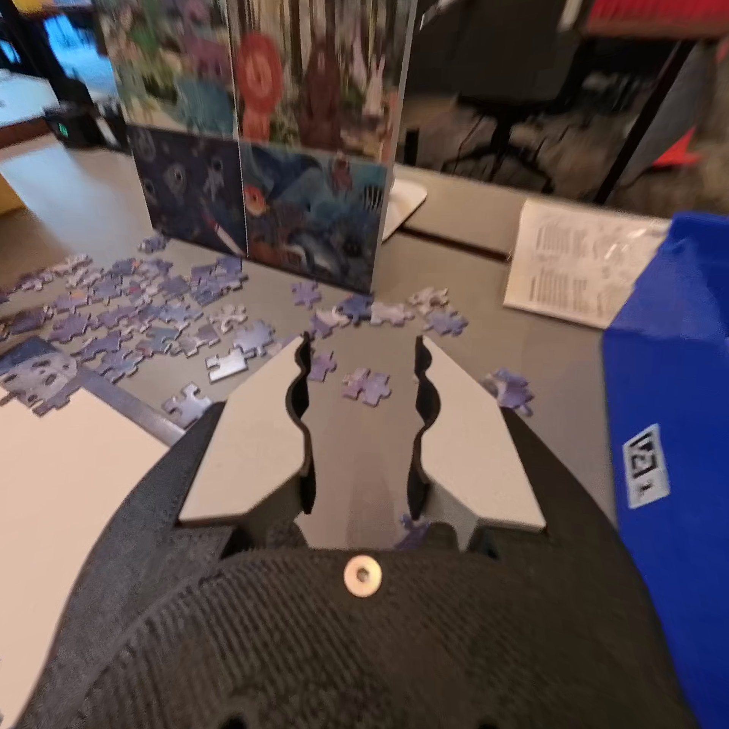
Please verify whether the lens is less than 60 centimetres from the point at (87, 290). yes
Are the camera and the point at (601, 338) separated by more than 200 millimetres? yes
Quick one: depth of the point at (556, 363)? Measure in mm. 250 millimetres
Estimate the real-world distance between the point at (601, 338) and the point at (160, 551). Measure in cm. 32.2 centimetres
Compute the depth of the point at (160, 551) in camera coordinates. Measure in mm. 56 millimetres
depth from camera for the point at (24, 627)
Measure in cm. 15.8 centimetres
